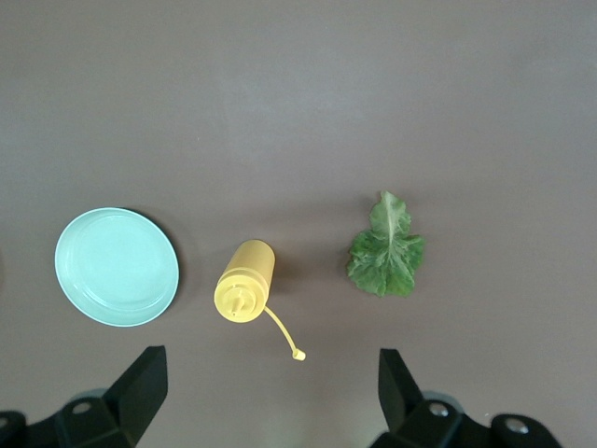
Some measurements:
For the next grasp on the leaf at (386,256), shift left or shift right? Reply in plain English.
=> The leaf at (386,256) is positioned to the gripper's right.
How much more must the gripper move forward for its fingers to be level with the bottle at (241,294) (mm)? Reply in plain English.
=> The bottle at (241,294) lies ahead of the gripper tips, along the gripper axis, by 249 mm.
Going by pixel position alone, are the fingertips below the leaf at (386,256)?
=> Yes.
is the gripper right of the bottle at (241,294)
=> yes
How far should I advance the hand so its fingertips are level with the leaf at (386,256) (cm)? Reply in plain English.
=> Along where the gripper points, the separation between its tips and the leaf at (386,256) is 39.8 cm.
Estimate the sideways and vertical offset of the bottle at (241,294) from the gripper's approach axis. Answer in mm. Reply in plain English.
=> To center the bottle at (241,294) on the tool axis, the gripper moves 55 mm left and 49 mm down.
